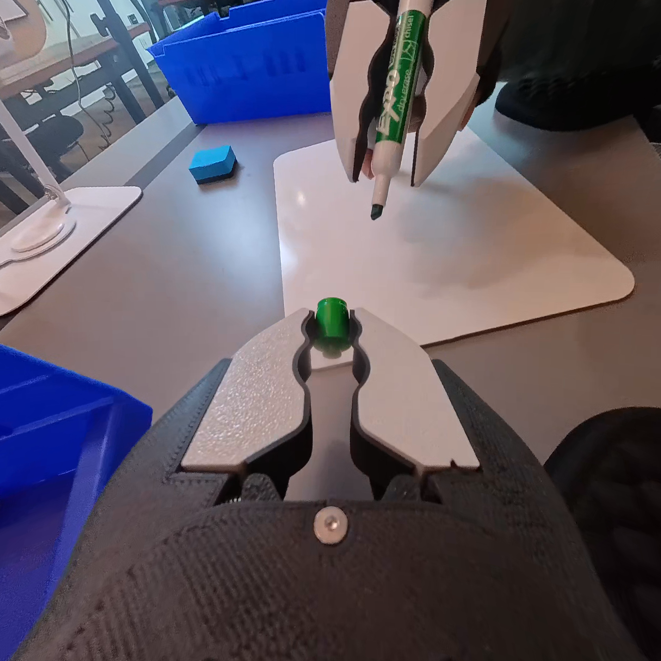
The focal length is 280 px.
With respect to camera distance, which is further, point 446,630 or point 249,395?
point 249,395

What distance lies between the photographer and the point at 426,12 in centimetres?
15.1

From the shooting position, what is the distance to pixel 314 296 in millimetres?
224

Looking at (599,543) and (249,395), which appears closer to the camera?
(249,395)

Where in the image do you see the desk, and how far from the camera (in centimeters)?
(177,285), 26.3 centimeters

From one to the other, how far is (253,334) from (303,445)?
0.15 metres

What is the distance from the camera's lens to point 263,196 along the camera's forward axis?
32.5 centimetres

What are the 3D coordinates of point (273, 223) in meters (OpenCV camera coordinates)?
(-0.058, -0.111, 0.291)

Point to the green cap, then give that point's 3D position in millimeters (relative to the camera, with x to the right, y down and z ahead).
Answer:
(332,324), at (1, -3, 131)

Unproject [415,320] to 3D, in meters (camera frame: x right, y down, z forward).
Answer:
(0.059, -0.007, 0.193)

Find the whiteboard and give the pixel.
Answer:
(452, 249)

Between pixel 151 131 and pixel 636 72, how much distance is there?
2.280 feet

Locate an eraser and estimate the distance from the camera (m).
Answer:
[212,164], 0.351 m

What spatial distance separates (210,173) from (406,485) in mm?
416

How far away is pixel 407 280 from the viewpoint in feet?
0.70

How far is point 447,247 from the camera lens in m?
0.23

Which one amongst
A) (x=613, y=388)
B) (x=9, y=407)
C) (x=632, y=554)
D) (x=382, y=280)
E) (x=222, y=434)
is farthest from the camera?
(x=382, y=280)

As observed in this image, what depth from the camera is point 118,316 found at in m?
0.25

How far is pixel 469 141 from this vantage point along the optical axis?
308 millimetres

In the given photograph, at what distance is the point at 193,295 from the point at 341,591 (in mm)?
253

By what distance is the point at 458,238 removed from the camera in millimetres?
229
